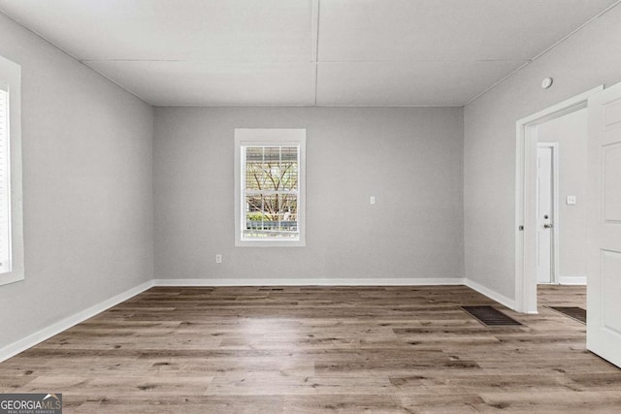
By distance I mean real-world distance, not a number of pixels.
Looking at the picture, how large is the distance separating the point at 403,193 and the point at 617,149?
114 inches

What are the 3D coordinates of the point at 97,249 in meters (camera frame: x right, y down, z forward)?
(-2.33, 0.47, 3.96)

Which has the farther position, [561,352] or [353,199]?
[353,199]

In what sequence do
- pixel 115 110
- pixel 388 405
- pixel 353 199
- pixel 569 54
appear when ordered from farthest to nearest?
pixel 353 199
pixel 115 110
pixel 569 54
pixel 388 405

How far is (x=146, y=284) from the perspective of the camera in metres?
5.09

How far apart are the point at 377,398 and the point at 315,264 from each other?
317 cm

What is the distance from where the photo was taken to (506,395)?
223 cm

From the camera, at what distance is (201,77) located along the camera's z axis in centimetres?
409

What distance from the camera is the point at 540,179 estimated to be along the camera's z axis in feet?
17.8

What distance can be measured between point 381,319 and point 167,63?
11.3 feet

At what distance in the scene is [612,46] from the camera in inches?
106

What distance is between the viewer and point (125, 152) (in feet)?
15.0

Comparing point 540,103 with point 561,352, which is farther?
point 540,103

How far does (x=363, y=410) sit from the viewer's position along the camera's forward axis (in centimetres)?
208

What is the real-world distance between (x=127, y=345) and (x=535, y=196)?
4.24 metres

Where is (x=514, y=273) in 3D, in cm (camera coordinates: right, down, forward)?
(228, 75, 404)

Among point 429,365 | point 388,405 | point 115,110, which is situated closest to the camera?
point 388,405

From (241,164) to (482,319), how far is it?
3.69 metres

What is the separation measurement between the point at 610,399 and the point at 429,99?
387 centimetres

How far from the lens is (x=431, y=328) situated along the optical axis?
136 inches

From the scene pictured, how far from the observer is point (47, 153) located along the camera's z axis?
10.5ft

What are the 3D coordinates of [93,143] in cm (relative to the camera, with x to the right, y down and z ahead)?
(-234, -69, 390)
